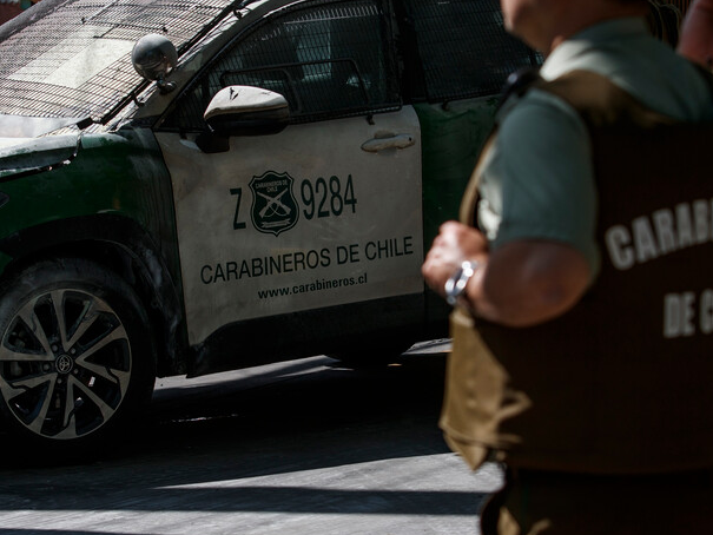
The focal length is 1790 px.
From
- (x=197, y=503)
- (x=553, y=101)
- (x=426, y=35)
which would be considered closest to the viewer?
(x=553, y=101)

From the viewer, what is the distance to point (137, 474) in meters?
6.39

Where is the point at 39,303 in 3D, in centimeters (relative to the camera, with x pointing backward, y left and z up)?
(-636, 113, -13)

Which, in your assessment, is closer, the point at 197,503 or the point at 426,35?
the point at 197,503

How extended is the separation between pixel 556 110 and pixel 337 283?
4649 millimetres

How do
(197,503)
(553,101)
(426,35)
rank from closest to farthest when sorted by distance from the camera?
(553,101), (197,503), (426,35)

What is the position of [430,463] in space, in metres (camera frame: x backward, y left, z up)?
(-6.48, -0.27, -0.71)

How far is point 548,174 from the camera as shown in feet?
7.65

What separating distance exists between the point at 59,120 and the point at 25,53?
75 centimetres

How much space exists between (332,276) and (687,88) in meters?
4.51

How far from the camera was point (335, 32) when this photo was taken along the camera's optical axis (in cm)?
715

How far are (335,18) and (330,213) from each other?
0.82 meters

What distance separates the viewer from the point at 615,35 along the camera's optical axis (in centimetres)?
250

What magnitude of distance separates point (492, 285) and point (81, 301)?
4.30 m

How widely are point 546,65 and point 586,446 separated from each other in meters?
0.55

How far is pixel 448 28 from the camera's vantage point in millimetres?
7461

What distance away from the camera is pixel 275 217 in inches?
268

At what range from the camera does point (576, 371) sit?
2425 millimetres

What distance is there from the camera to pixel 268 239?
22.3 ft

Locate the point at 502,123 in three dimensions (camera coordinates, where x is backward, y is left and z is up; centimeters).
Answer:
(-243, -20, 20)

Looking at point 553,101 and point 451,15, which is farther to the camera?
point 451,15

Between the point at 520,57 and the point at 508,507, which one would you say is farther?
the point at 520,57

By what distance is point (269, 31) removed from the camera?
6979mm
